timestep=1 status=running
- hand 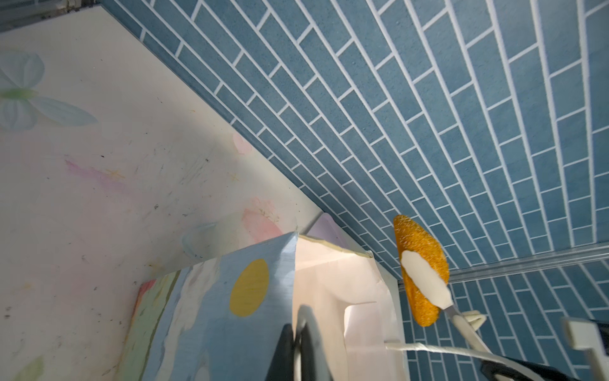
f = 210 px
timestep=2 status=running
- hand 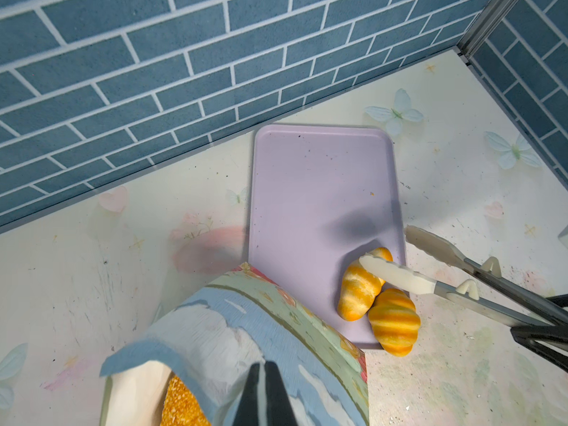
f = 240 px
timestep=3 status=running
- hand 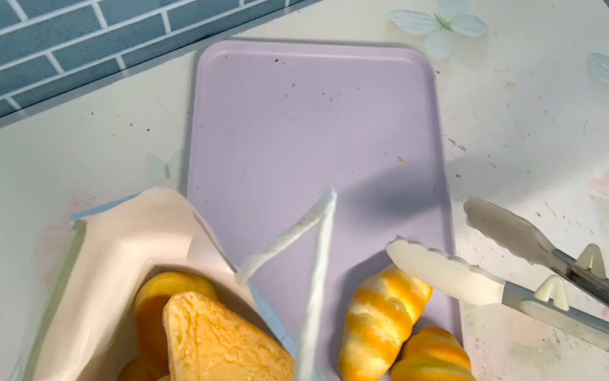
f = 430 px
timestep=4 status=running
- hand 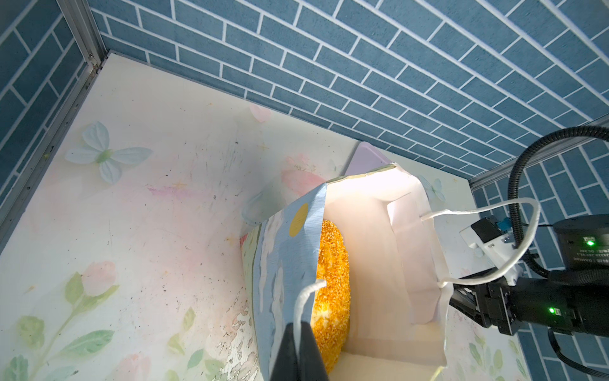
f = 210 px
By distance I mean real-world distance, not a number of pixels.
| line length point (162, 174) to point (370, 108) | 511 millimetres |
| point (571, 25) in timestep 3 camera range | 570 millimetres |
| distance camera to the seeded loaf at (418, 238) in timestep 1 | 355 millimetres |
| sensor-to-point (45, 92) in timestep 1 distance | 286 millimetres |
